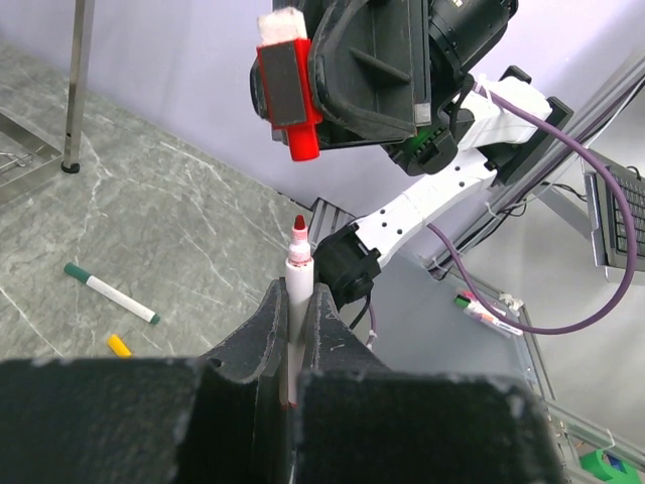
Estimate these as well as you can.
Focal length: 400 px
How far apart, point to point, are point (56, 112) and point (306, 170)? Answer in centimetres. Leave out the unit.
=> 44.0
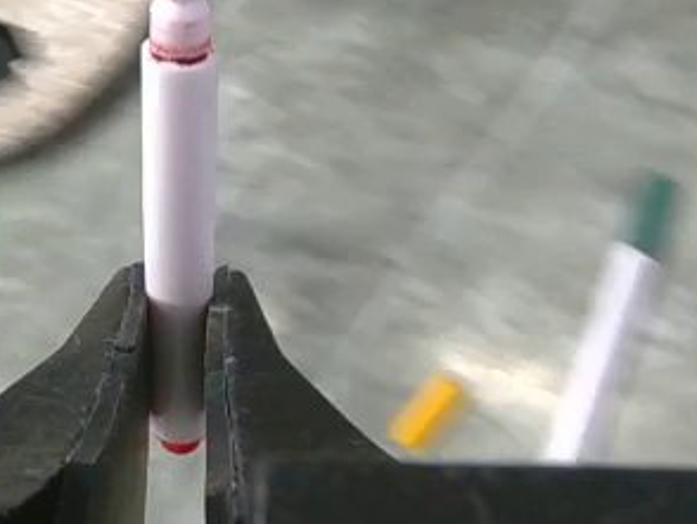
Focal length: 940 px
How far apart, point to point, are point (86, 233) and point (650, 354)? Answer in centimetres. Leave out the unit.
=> 27.7
